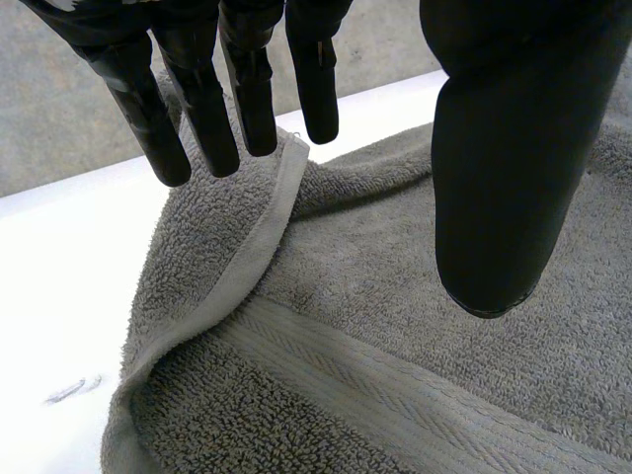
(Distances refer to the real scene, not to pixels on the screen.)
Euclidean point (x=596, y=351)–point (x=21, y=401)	26.2 cm.
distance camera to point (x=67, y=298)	28.2 cm.
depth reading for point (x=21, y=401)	19.5 cm.
